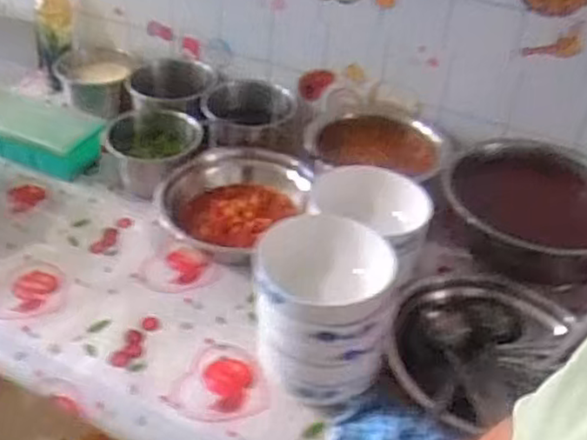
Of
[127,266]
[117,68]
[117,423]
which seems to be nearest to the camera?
[117,423]

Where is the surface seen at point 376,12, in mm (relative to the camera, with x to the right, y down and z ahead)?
(119, -300, 1003)

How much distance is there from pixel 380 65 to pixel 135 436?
65.3cm

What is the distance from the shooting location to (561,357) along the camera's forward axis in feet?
2.71

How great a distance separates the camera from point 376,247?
0.81 meters

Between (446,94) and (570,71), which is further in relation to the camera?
(446,94)

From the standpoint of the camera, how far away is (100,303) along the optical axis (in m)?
0.92

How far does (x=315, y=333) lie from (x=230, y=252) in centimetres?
26.1

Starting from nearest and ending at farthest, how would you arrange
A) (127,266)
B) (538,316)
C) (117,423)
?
1. (117,423)
2. (538,316)
3. (127,266)

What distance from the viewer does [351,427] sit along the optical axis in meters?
0.78

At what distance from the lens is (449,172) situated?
966 mm

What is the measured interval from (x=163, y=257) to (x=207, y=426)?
0.940 feet

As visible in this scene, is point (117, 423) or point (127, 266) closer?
point (117, 423)

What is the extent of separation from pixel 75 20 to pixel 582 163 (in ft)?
2.89

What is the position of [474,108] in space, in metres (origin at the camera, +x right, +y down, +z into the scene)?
(0.257, -0.160, 1.006)

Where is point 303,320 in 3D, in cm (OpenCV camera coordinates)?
(1.0, 10.1, 70.3)

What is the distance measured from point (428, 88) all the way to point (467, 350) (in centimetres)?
39.3

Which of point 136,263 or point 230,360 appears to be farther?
point 136,263

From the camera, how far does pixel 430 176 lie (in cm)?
96.3

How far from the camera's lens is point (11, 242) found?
0.99m

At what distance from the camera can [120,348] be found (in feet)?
2.85

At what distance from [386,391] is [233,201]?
37.3cm

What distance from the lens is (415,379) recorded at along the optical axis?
794 mm
